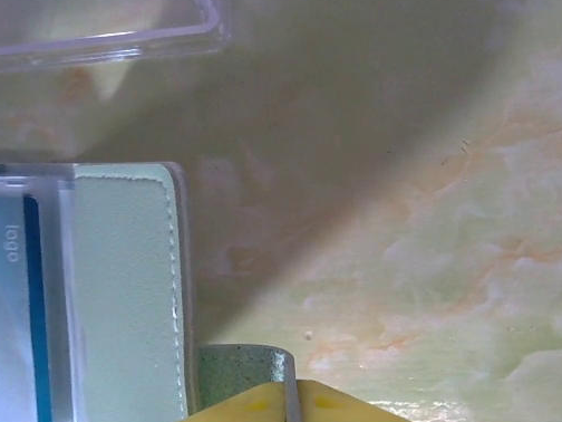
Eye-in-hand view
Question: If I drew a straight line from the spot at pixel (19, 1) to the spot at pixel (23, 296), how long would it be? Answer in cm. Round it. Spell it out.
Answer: nine centimetres

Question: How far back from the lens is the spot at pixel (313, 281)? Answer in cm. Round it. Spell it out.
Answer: thirteen centimetres

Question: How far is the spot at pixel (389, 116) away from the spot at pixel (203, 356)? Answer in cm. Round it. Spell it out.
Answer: nine centimetres

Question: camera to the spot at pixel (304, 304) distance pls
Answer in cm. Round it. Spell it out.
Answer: thirteen centimetres

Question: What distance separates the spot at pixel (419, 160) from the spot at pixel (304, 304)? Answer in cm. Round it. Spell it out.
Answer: five centimetres

